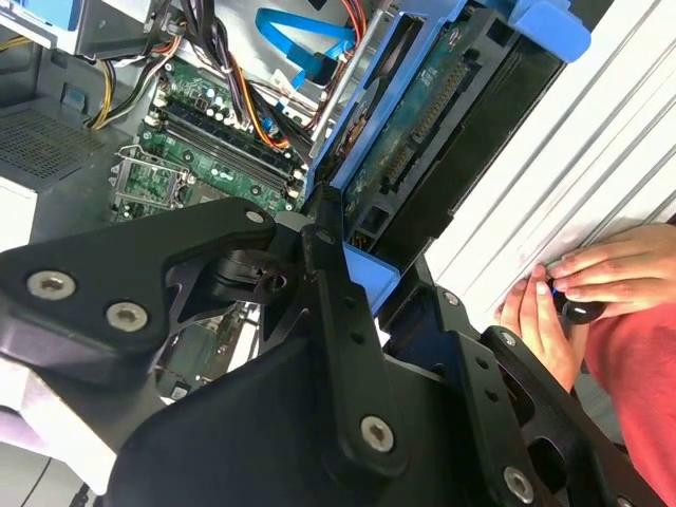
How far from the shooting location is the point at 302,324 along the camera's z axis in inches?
3.69

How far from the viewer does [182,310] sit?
0.335ft

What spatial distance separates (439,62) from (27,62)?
1.419 ft

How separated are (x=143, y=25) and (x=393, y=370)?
1.105 feet

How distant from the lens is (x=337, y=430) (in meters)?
0.063

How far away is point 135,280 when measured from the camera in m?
0.075

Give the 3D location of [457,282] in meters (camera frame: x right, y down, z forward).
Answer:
(0.148, 0.039, 0.510)

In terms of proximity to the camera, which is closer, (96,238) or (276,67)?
(96,238)

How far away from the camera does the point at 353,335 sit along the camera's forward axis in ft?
0.278

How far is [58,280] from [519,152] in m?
0.443

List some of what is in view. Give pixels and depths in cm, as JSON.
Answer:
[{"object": "disk", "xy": [421, 126], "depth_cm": 11.3}]

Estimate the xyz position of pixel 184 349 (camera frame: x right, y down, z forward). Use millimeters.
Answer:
(-160, 104, 439)

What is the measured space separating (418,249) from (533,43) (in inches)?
2.45

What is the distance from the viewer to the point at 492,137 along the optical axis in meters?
0.108

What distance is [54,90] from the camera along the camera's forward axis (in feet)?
1.339

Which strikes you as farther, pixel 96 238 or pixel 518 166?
pixel 518 166

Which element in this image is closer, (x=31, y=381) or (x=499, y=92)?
(x=31, y=381)

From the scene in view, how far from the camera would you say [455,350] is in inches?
3.87
